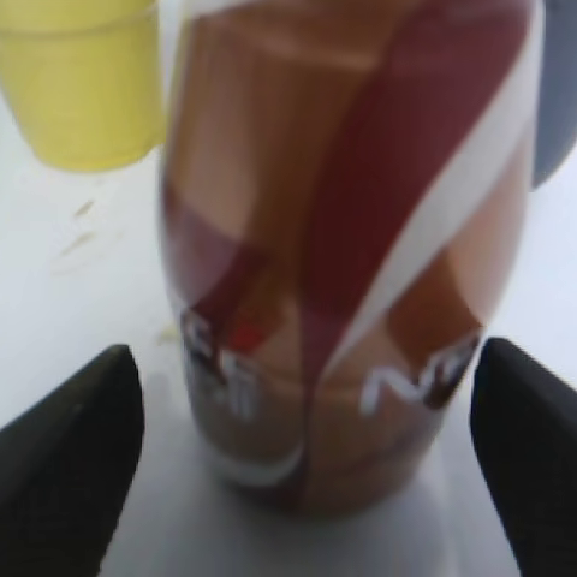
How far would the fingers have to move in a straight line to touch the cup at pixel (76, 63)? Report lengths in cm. 11.4 centimeters.
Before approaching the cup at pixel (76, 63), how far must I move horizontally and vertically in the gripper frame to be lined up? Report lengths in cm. 6.4 centimeters left, then 5.6 centimeters up.
